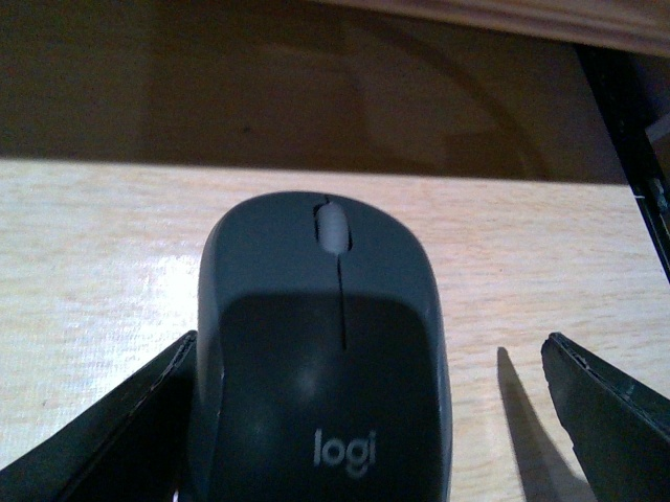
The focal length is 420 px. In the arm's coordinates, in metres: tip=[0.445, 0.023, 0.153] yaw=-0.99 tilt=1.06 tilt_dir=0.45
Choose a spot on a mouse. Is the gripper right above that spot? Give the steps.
Mouse: at (319, 366)
Going straight down, the gripper lands at: (367, 349)
Gap right in the image: about -0.016 m
Gap up in the image: about -0.011 m
Image right, in the arm's axes = (cos(yaw), sin(yaw)) = (cos(-0.99), sin(-0.99)) = (0.549, -0.836)
Image up, in the arm's axes = (-sin(yaw), cos(yaw)) = (0.836, 0.549)
Move = gap right * image right + gap up * image up = -0.016 * (0.549, -0.836) + (-0.011) * (0.836, 0.549) = (-0.018, 0.007) m
Target = tip + move = (0.445, 0.023) + (-0.018, 0.007) = (0.427, 0.030) m
Distance to move = sqrt((-0.018)^2 + 0.007^2) = 0.019 m
Lined up (within 0.02 m)? 0.019 < 0.02, so yes
